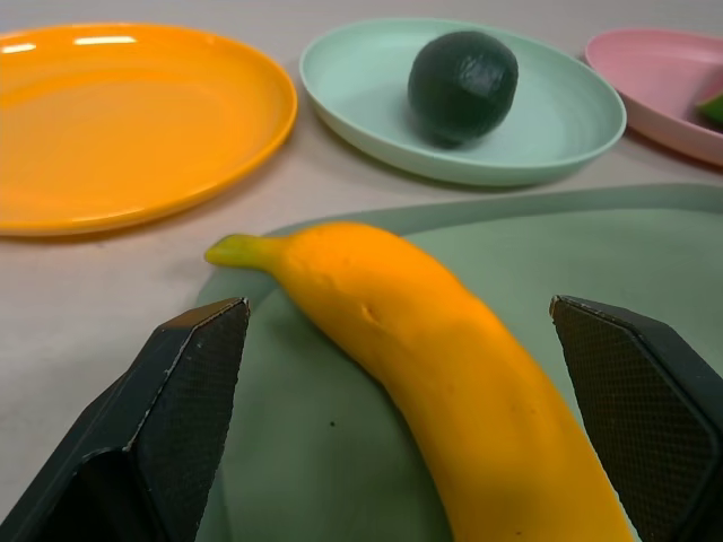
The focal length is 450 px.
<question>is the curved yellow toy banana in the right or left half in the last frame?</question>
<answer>right</answer>
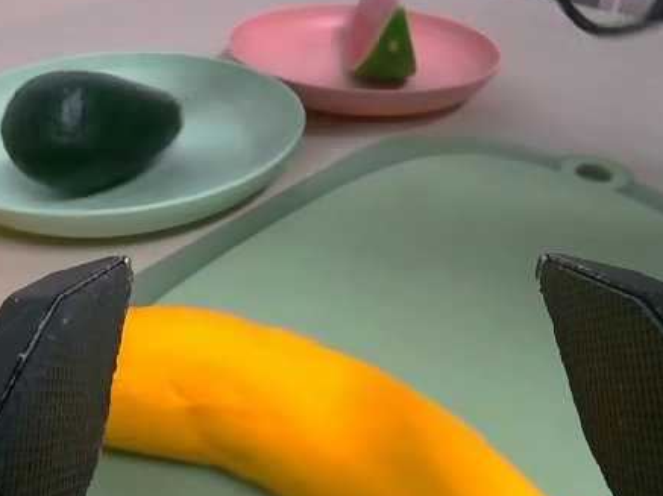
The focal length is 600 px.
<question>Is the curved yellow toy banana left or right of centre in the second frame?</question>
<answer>left</answer>
